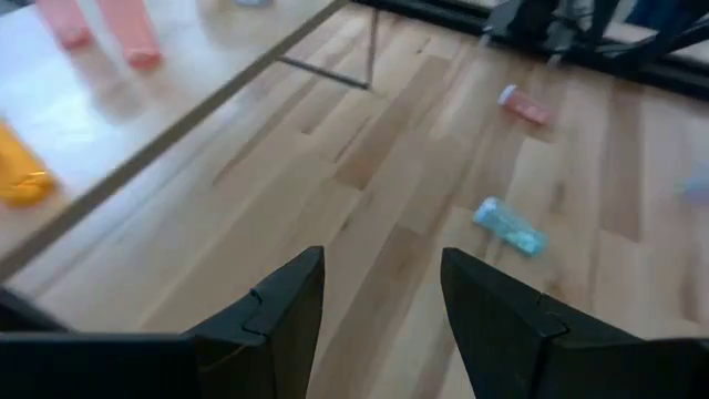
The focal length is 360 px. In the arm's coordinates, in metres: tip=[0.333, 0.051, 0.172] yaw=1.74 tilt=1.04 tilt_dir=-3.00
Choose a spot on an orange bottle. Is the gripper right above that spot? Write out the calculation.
Orange bottle: at (28, 183)
Spot straight below the gripper: (360, 397)
Offset right in the image ≈ -0.165 m
Offset up in the image ≈ 0.060 m
Image right, in the arm's axes = (cos(yaw), sin(yaw)) = (cos(1.74), sin(1.74)) = (-0.168, 0.986)
Image up, in the arm's axes = (-sin(yaw), cos(yaw)) = (-0.986, -0.168)
Move = offset right * image right + offset up * image up = -0.165 * (-0.168, 0.986) + 0.060 * (-0.986, -0.168) = (-0.031, -0.173) m
Goal = tip + move = (0.333, 0.051) + (-0.031, -0.173) = (0.302, -0.122) m
Length of the move = sqrt((-0.031)^2 + (-0.173)^2) = 0.176 m
Lined up (within 0.02 m)? 0.176 >= 0.02, so no
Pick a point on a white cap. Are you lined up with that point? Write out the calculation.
White cap: at (511, 88)
Spot straight below the gripper: (360, 397)
Offset right in the image ≈ 0.187 m
Offset up in the image ≈ 0.340 m
Image right, in the arm's axes = (cos(yaw), sin(yaw)) = (cos(1.74), sin(1.74)) = (-0.168, 0.986)
Image up, in the arm's axes = (-sin(yaw), cos(yaw)) = (-0.986, -0.168)
Move = offset right * image right + offset up * image up = 0.187 * (-0.168, 0.986) + 0.340 * (-0.986, -0.168) = (-0.367, 0.127) m
Goal = tip + move = (0.333, 0.051) + (-0.367, 0.127) = (-0.034, 0.178) m
Length of the move = sqrt((-0.367)^2 + 0.127^2) = 0.388 m
Lined up (within 0.02 m)? 0.388 >= 0.02, so no
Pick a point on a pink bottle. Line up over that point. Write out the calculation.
Pink bottle: at (126, 18)
Spot straight below the gripper: (360, 397)
Offset right in the image ≈ -0.153 m
Offset up in the image ≈ 0.173 m
Image right, in the arm's axes = (cos(yaw), sin(yaw)) = (cos(1.74), sin(1.74)) = (-0.168, 0.986)
Image up, in the arm's axes = (-sin(yaw), cos(yaw)) = (-0.986, -0.168)
Move = offset right * image right + offset up * image up = -0.153 * (-0.168, 0.986) + 0.173 * (-0.986, -0.168) = (-0.145, -0.180) m
Goal = tip + move = (0.333, 0.051) + (-0.145, -0.180) = (0.188, -0.129) m
Length of the move = sqrt((-0.145)^2 + (-0.180)^2) = 0.231 m
Lined up to begin with (within 0.02 m)? 0.231 >= 0.02, so no
